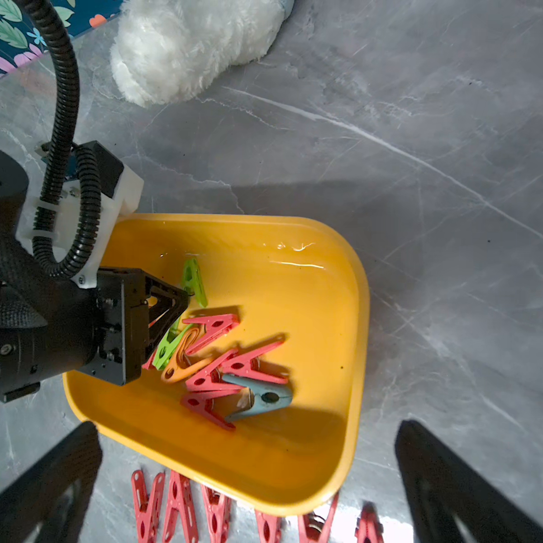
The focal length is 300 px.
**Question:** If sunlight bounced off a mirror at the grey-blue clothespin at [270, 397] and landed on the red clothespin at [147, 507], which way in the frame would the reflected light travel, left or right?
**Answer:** left

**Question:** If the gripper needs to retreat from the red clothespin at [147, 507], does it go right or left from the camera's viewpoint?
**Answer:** right

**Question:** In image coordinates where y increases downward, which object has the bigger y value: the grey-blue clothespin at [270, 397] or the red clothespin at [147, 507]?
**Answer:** the red clothespin

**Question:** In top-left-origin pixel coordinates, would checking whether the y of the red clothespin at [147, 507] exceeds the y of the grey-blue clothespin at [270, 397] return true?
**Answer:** yes

